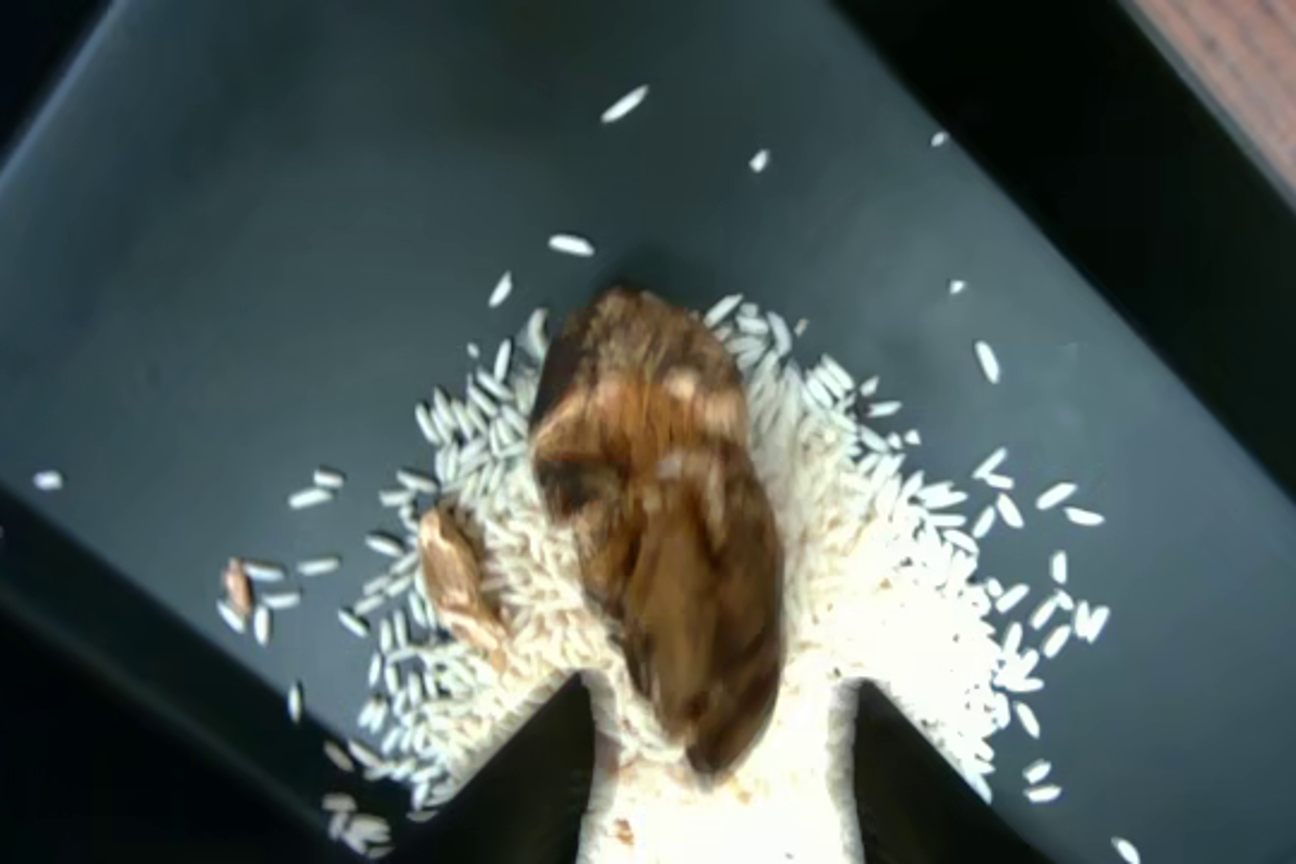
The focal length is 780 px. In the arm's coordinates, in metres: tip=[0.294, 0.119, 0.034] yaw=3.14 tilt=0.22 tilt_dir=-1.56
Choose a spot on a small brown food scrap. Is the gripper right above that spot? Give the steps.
Small brown food scrap: pixel (447, 550)
Where the gripper would land: (718, 679)
Gap right in the image ≈ -0.044 m
Gap up in the image ≈ 0.007 m
Image right, in the arm's axes = (cos(yaw), sin(yaw)) = (cos(3.14), sin(3.14)) = (-1.000, 0.002)
Image up, in the arm's axes = (-sin(yaw), cos(yaw)) = (-0.002, -1.000)
Move = gap right · image right + gap up · image up = -0.044 · (-1.000, 0.002) + 0.007 · (-0.002, -1.000) = (0.044, -0.007) m
Target = tip + move = (0.294, 0.119) + (0.044, -0.007) = (0.338, 0.112) m
Distance to move = √(0.044² + (-0.007)²) = 0.045 m
Lined up (within 0.02 m)? 0.045 ≥ 0.02, so no
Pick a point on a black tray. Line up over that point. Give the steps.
Black tray: pixel (267, 205)
Where the gripper would land: (718, 679)
Gap right in the image ≈ -0.069 m
Gap up in the image ≈ 0.061 m
Image right, in the arm's axes = (cos(yaw), sin(yaw)) = (cos(3.14), sin(3.14)) = (-1.000, 0.002)
Image up, in the arm's axes = (-sin(yaw), cos(yaw)) = (-0.002, -1.000)
Move = gap right · image right + gap up · image up = -0.069 · (-1.000, 0.002) + 0.061 · (-0.002, -1.000) = (0.069, -0.061) m
Target = tip + move = (0.294, 0.119) + (0.069, -0.061) = (0.363, 0.058) m
Distance to move = √(0.069² + (-0.061)²) = 0.092 m
Lined up before moving (within 0.02 m)? 0.092 ≥ 0.02, so no
